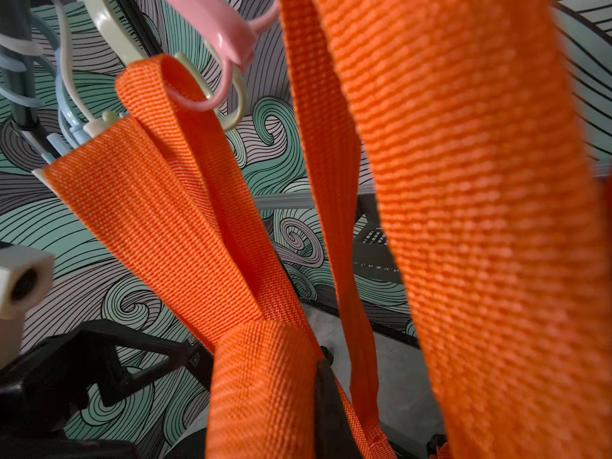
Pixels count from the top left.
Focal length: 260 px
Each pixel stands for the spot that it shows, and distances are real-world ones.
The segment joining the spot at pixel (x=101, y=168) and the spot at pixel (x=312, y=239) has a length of 642 mm.
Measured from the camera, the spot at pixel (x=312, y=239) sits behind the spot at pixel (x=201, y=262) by 627 mm.
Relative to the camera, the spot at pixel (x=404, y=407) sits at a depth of 520 mm.
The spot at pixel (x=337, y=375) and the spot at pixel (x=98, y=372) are 546 mm apart.
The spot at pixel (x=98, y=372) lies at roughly 212 mm from the camera.
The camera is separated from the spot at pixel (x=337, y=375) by 641 mm.
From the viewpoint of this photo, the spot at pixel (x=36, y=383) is 165 mm away.
